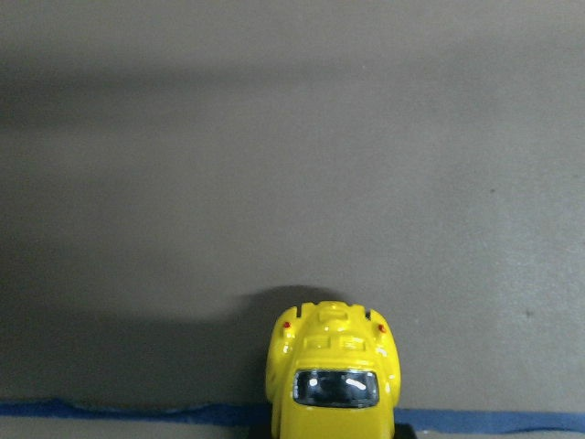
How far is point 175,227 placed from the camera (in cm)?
17.5

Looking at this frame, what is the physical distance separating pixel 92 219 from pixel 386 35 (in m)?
0.14

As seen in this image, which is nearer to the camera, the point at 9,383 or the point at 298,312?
the point at 298,312

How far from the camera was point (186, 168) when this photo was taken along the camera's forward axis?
0.17 metres

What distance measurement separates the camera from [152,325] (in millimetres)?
176

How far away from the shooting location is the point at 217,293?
6.90 inches

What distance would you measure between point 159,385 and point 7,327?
69 millimetres

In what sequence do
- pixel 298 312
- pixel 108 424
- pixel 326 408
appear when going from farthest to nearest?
pixel 108 424 > pixel 298 312 > pixel 326 408

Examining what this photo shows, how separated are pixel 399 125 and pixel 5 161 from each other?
164 mm

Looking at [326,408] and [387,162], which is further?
[387,162]

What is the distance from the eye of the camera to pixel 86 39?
0.17 meters

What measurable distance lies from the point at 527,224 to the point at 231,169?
122 millimetres

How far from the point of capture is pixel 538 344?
0.564 ft

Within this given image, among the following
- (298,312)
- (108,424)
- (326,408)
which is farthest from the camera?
(108,424)

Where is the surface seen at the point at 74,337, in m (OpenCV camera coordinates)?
(-0.092, 0.050, 0.178)

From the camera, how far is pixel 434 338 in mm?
173

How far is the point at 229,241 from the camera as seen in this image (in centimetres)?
17.4

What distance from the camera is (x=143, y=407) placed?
0.18 metres

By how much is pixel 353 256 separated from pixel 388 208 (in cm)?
2.4

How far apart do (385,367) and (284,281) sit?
5.6cm

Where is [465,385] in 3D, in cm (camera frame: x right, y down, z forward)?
(7.1, 6.9, 17.3)

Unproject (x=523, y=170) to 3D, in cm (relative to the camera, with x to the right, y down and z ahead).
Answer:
(9.2, -1.9, 17.0)
